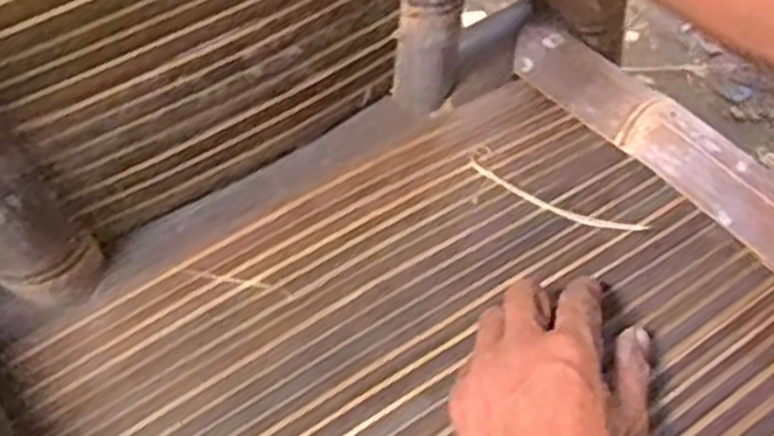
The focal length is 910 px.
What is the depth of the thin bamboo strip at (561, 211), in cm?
57.6
